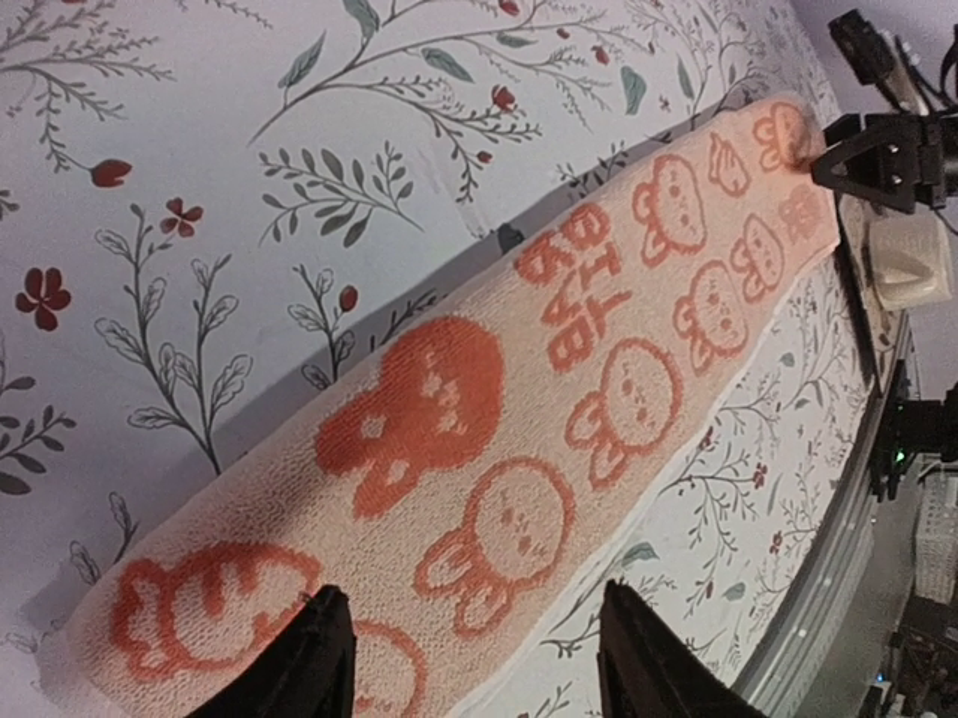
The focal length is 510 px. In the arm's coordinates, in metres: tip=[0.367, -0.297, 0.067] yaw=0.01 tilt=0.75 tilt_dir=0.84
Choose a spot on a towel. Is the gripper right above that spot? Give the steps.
Towel: at (451, 485)
Where the gripper would land: (375, 540)
Offset right in the picture ≈ 0.026 m
Offset up in the picture ≈ 0.015 m
Picture right, in the arm's axes = (cos(yaw), sin(yaw)) = (cos(0.01), sin(0.01)) = (1.000, 0.010)
Picture up, in the arm's axes = (-sin(yaw), cos(yaw)) = (-0.010, 1.000)
Move = offset right × picture right + offset up × picture up = 0.026 × (1.000, 0.010) + 0.015 × (-0.010, 1.000) = (0.026, 0.015) m
Target = tip + move = (0.367, -0.297) + (0.026, 0.015) = (0.393, -0.282) m
Length of the move = √(0.026² + 0.015²) = 0.030 m
Lined up (within 0.02 m)? 0.030 ≥ 0.02, so no
